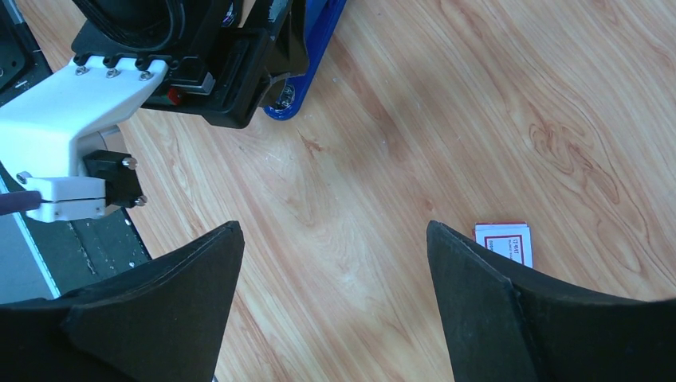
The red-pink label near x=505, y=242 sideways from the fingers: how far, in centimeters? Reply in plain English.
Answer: The TCP must translate sideways to align with the red-pink label near x=505, y=242, by 13.3cm to the right.
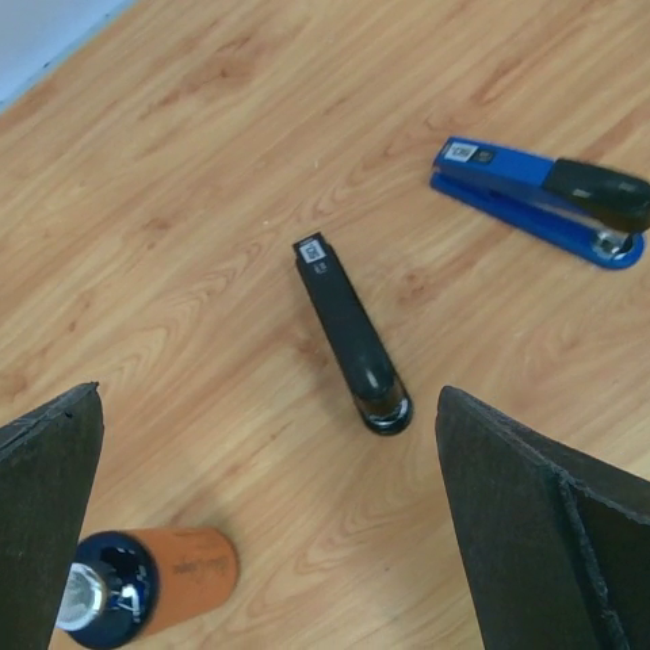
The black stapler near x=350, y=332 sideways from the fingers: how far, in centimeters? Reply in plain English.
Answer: The TCP must translate sideways to align with the black stapler near x=350, y=332, by 4.9cm to the right.
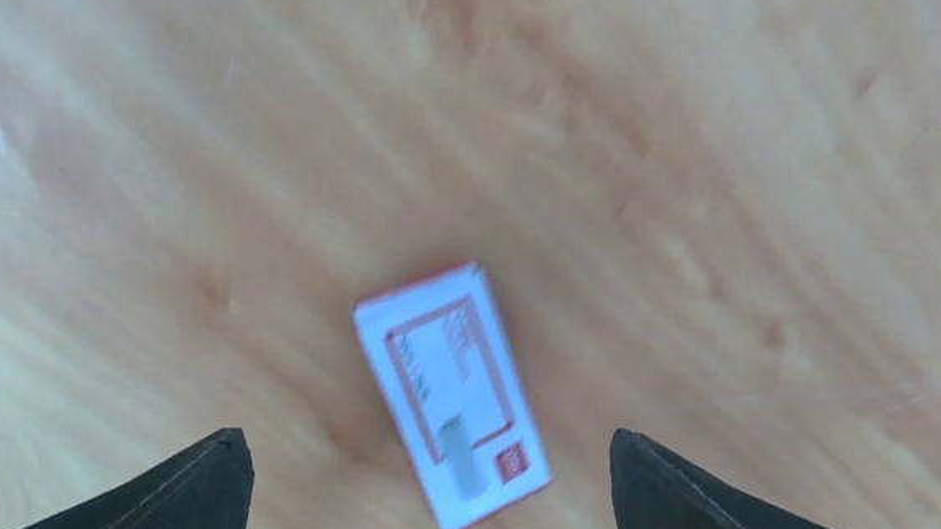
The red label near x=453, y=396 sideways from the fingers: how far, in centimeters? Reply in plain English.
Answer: The TCP must translate sideways to align with the red label near x=453, y=396, by 1.2cm to the right.
